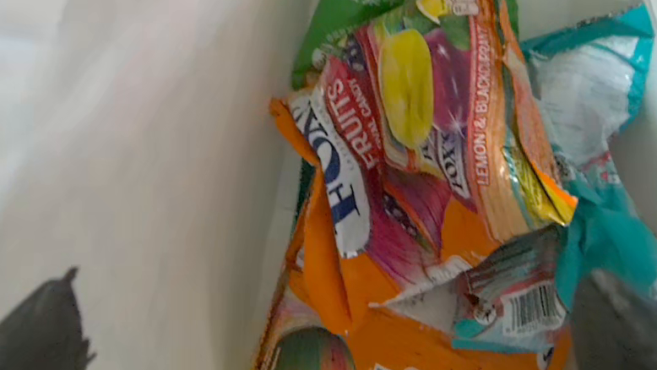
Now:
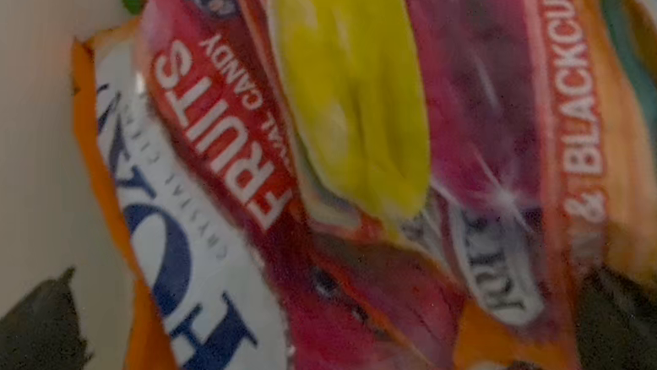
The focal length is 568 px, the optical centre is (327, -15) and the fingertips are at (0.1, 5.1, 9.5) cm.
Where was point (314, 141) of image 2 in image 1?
[391, 115]
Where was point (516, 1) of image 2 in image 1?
[469, 59]
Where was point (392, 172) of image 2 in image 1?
[419, 122]
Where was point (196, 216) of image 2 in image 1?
[342, 149]
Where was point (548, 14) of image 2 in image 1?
[479, 64]
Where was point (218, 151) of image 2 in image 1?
[349, 130]
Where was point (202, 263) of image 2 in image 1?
[343, 168]
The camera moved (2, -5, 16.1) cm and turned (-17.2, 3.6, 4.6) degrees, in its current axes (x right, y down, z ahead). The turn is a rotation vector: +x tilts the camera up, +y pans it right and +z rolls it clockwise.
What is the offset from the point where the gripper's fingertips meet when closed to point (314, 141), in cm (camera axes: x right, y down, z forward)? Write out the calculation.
Match in image 1: (391, 115)
Lens distortion: small
Corrected for the turn = (391, 115) rotated by (17.2, -3.6, -4.6) degrees = (357, -62)
Shift in y = -62 - 141 = -203 px
Pixels from centre = -62 - (-15) = -47 px
Depth = (focal length × move down - pixels from centre × move ahead) / shift = (568 × (-5) - (-47) × 16.1) / (-203) = (-2840 - (-756.7)) / (-203) = -2083.3 / (-203) = 10.3 cm
Right of the camera ≈ -0.2 cm
Down from the camera ≈ 2.6 cm
From the fingertips = (right, down, depth) - fingertips = (-0.2, 2.6, 10.3) - (0.1, 5.1, 9.5) = (-0.3, -2.5, 0.8) cm
Is that point where the fingertips would close? no
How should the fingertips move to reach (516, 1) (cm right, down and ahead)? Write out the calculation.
Match in image 1: (469, 59)
Lens distortion: small, but non-square pixels can throw off triangulation
Depth by eye ≈ 8.4 cm
Right of the camera = (x - centre x) × depth / focal length = (516 - 327) × 8.4 / 568 = 2.8 cm
Down from the camera = (y - centre y) × depth / focal length = (1 - (-15)) × 8.4 / 568 = 0.2 cm
From the fingertips = (right, down, depth) - fingertips = (2.8, 0.2, 8.4) - (0.1, 5.1, 9.5) = (2.7, -4.9, -1.1) cm
Is that point where the fingertips would close? no
